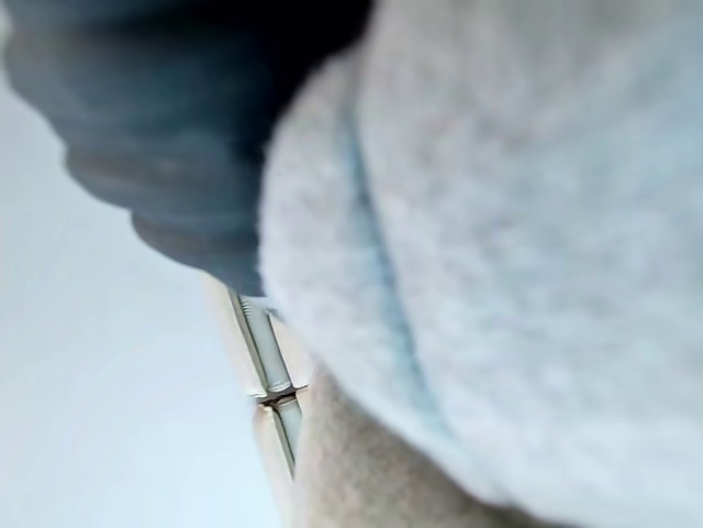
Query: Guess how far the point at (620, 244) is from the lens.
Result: I'd estimate 4.9 cm.
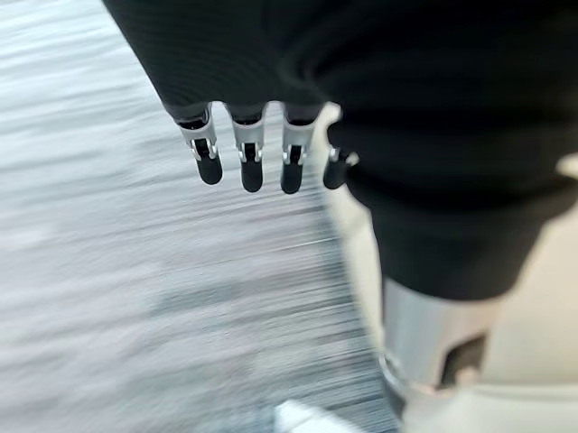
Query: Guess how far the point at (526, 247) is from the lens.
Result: I'd estimate 5.5 cm.
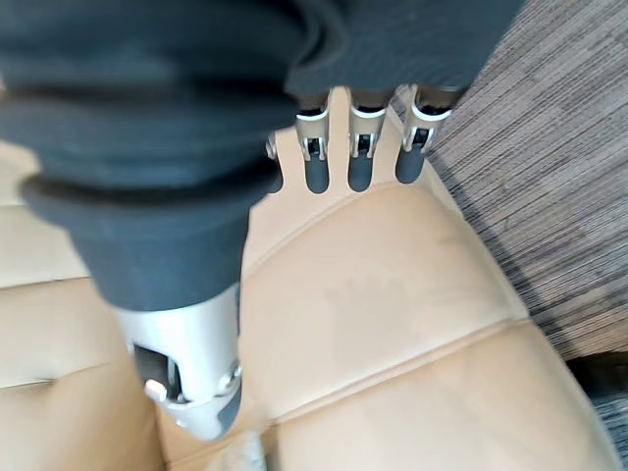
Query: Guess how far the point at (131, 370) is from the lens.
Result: I'd estimate 57.1 cm.
